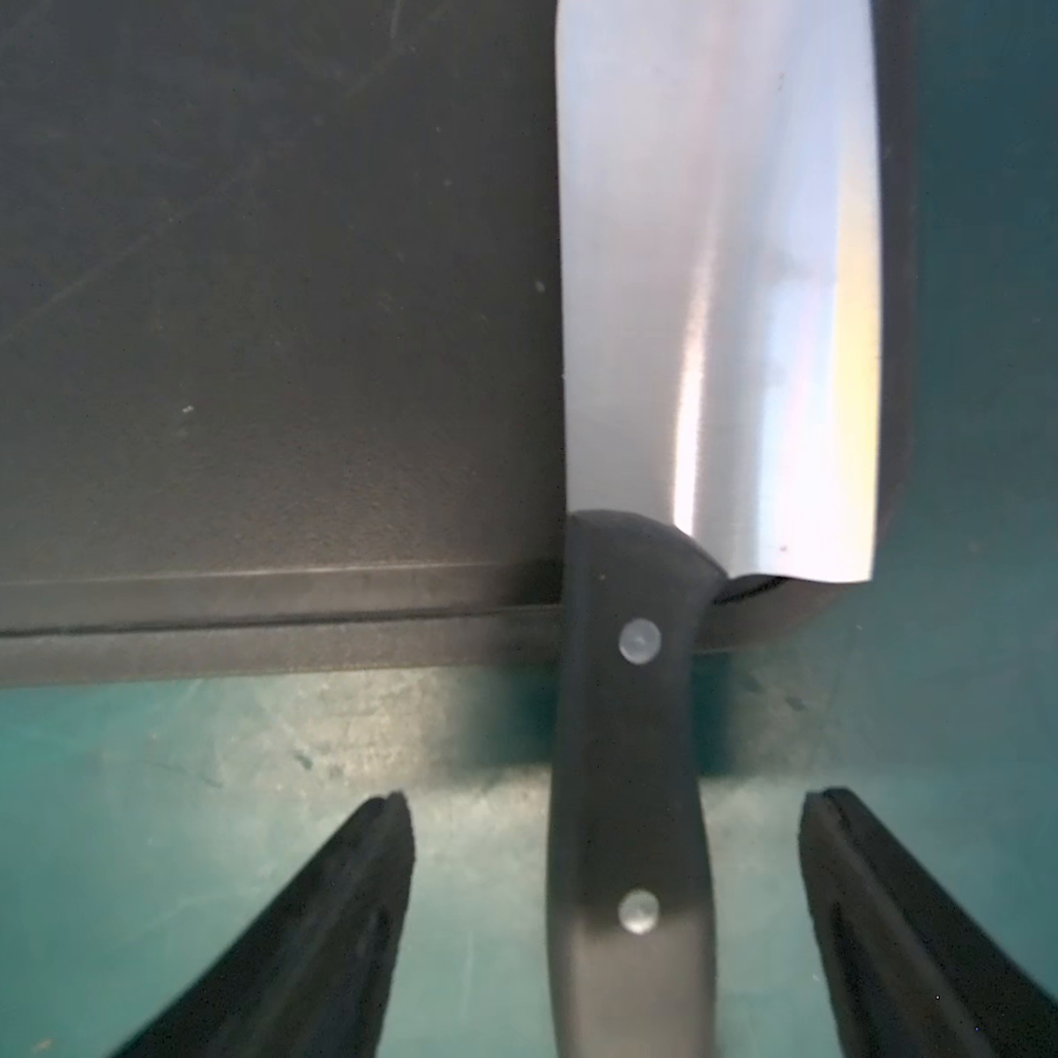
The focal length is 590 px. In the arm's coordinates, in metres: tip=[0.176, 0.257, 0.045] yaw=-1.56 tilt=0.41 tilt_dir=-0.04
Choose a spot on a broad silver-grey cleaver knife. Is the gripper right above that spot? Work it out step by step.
Broad silver-grey cleaver knife: at (720, 218)
Spot straight below the gripper: (618, 814)
Offset right in the picture ≈ 0.020 m
Offset up in the picture ≈ 0.104 m
Picture right, in the arm's axes = (cos(yaw), sin(yaw)) = (cos(-1.56), sin(-1.56)) = (0.011, -1.000)
Picture up, in the arm's axes = (-sin(yaw), cos(yaw)) = (1.000, 0.011)
Move = offset right · picture right + offset up · picture up = 0.020 · (0.011, -1.000) + 0.104 · (1.000, 0.011) = (0.104, -0.019) m
New position = tip + move = (0.176, 0.257) + (0.104, -0.019) = (0.280, 0.238) m
Length of the move = √(0.104² + (-0.019)²) = 0.106 m
Lined up (within 0.02 m)? 0.106 ≥ 0.02, so no
